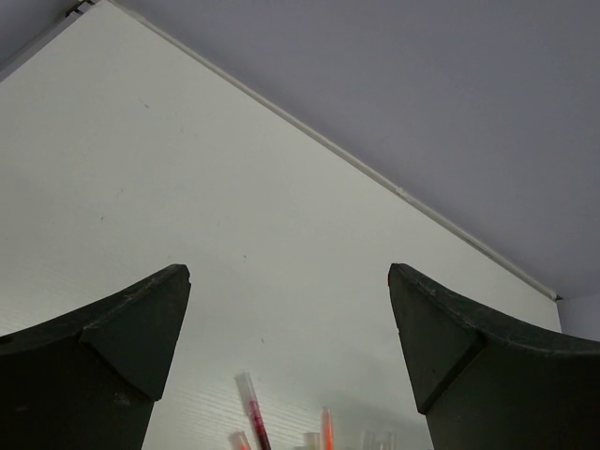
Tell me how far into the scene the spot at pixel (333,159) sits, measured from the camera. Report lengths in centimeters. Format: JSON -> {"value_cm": 64.5}
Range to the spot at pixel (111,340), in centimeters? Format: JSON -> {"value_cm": 8.9}
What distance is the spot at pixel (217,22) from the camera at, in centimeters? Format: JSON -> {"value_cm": 55.1}
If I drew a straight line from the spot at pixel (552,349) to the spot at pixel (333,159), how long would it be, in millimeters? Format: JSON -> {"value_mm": 602}
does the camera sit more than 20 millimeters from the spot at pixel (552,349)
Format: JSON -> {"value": true}
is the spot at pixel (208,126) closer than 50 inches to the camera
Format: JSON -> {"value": true}
